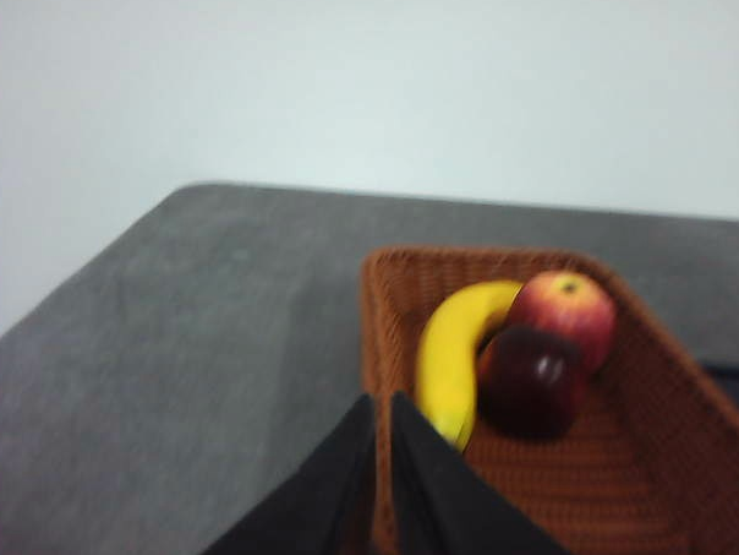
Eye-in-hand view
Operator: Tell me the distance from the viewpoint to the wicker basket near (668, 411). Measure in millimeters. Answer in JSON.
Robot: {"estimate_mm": 313}
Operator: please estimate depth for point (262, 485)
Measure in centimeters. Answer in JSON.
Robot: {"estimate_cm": 30.4}
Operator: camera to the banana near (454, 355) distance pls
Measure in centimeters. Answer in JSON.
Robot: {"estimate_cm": 33.4}
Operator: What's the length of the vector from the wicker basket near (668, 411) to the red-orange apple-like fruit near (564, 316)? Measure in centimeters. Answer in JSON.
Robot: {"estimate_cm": 7.7}
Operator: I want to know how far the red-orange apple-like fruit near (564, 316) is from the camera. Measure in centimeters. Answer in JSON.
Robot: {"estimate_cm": 34.5}
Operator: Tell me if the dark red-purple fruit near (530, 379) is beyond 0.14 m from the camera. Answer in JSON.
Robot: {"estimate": true}
